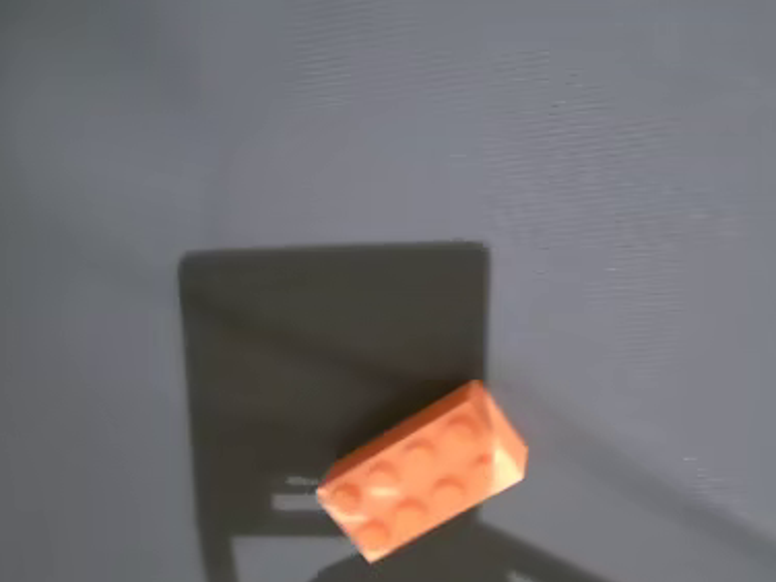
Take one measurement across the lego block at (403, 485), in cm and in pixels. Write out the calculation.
Physical span ≈ 3.2 cm
Edge pixels: (336, 526), (509, 421)
Span in the image = √((509 − 336)² + (526 − 421)²) = 202 px
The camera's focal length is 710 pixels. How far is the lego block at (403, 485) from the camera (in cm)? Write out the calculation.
Distance = focal length × physical span / span in the image = 710 × 3.2 / 202 = 11.2 cm
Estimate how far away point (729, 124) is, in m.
0.10
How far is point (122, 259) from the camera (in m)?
0.12
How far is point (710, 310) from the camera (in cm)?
10.4
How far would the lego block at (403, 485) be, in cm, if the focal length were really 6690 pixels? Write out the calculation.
Distance = focal length × physical span / span in the image = 6690 × 3.2 / 202 = 106.0 cm
